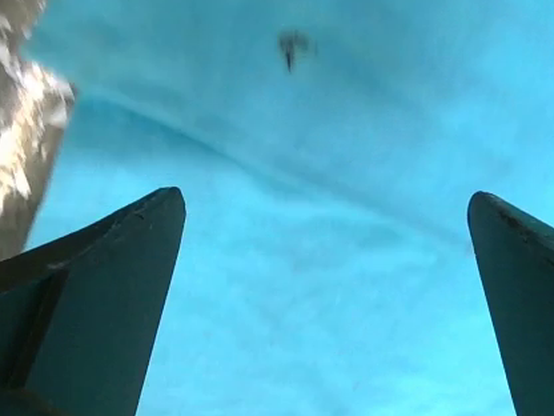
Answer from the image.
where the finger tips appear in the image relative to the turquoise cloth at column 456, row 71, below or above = below
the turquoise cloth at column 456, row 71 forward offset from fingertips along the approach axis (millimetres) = 54
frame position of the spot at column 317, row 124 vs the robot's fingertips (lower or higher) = higher
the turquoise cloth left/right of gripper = right
